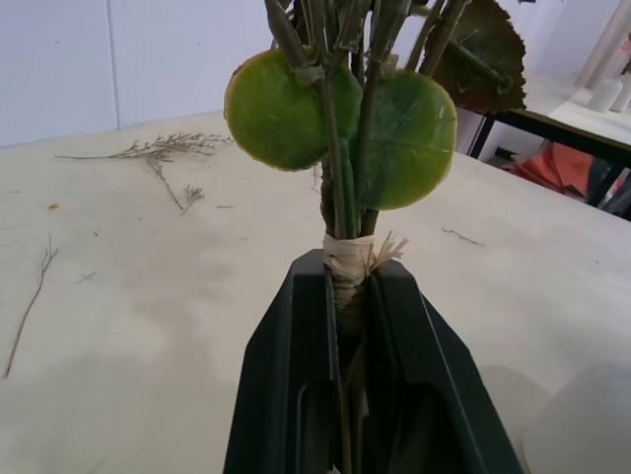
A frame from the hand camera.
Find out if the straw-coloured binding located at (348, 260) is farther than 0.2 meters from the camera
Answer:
no
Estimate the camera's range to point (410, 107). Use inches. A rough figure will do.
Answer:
3 inches
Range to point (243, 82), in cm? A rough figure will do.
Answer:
8 centimeters
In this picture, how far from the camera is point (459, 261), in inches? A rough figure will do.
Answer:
17 inches
